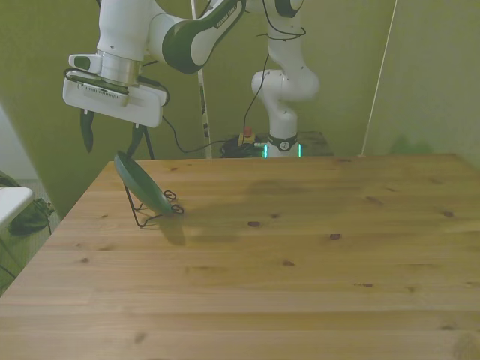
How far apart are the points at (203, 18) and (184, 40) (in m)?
0.077
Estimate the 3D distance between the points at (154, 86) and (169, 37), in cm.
10.4
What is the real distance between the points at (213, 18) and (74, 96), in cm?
32.4
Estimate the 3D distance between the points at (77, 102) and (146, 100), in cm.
14.3
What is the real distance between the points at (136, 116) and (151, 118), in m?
0.031
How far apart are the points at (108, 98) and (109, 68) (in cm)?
6.9
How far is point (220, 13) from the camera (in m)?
0.595
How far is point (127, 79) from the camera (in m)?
0.571
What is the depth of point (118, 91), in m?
0.595
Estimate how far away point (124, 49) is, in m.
0.544
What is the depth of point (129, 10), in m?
0.517
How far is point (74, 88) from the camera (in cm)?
59.1
